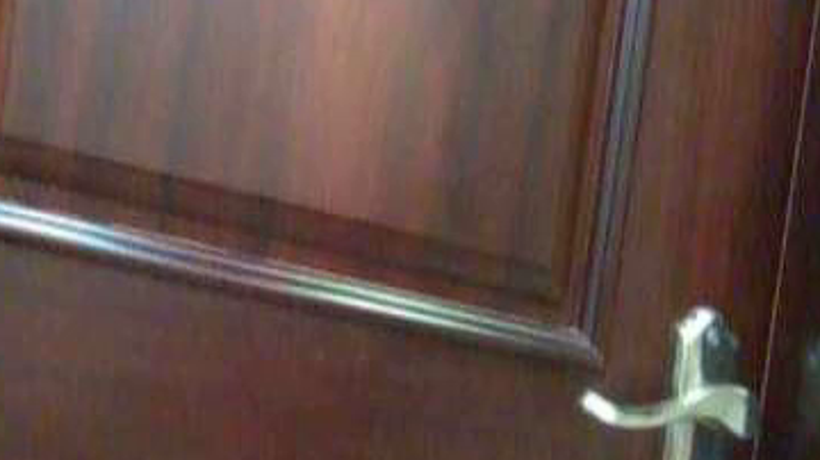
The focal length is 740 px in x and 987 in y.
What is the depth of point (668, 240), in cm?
50.4
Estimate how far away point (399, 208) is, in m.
0.485
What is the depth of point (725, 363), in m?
0.502
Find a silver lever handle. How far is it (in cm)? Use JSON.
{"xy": [718, 404], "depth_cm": 47.0}
